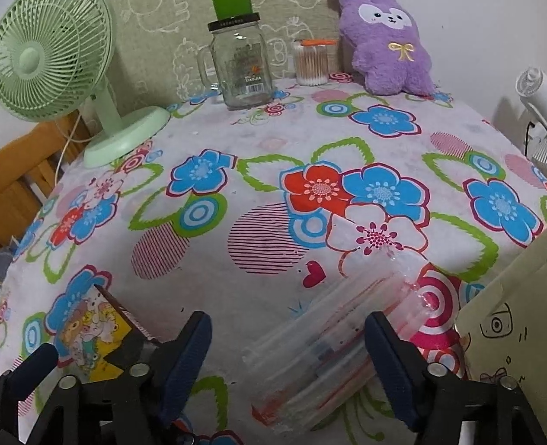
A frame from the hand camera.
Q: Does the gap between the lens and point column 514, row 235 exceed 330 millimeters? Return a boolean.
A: False
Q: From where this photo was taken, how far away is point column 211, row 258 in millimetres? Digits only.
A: 179
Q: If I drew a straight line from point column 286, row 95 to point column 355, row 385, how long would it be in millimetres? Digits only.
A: 388
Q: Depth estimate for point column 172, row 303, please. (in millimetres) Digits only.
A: 159
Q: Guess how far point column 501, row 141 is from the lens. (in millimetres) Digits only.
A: 235
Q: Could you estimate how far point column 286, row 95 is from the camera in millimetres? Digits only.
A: 380
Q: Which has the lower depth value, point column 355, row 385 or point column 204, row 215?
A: point column 355, row 385
